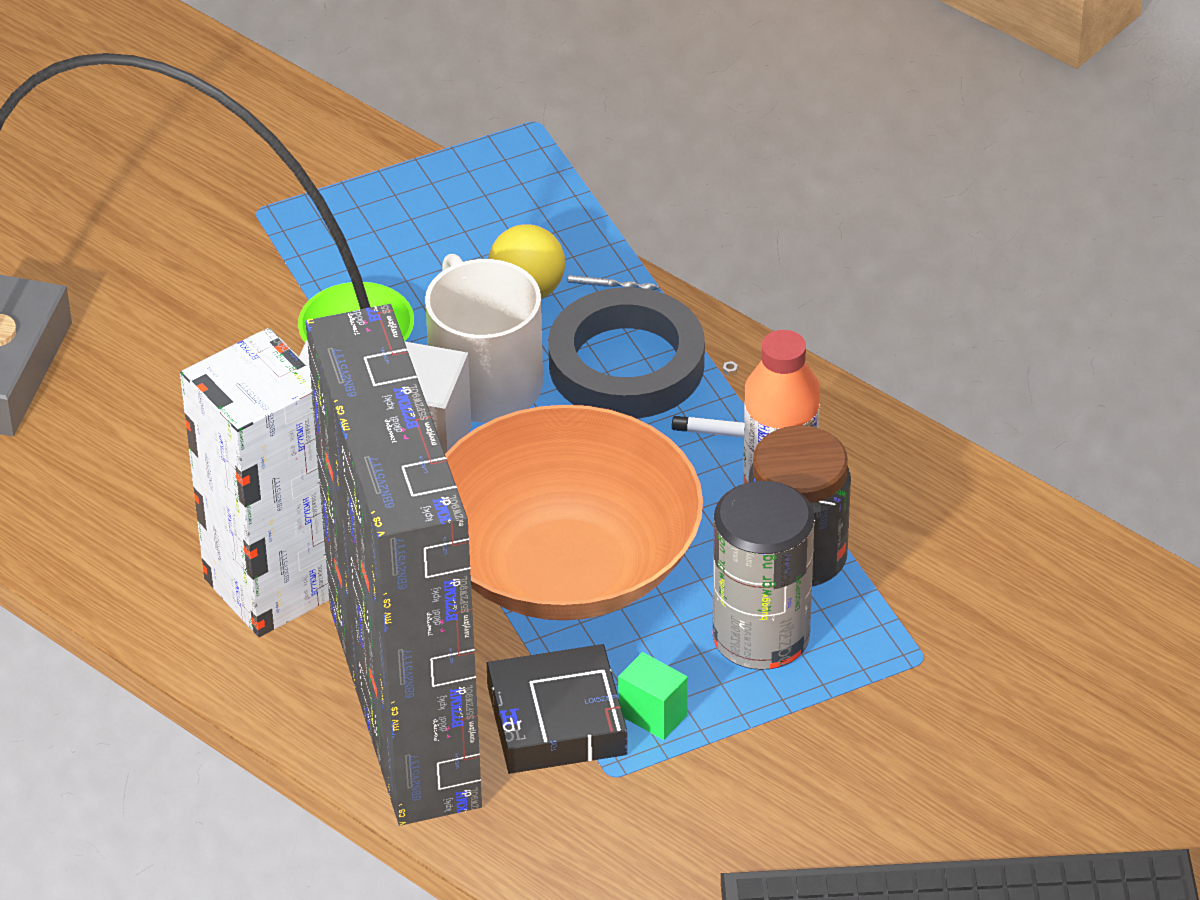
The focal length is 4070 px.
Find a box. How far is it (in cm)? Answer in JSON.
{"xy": [396, 562], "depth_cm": 247.2}
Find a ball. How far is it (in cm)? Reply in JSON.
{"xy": [532, 254], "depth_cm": 295.5}
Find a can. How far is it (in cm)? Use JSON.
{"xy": [762, 574], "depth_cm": 266.5}
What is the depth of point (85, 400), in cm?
292.8
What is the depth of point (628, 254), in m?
3.030
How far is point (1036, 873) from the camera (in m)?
2.591
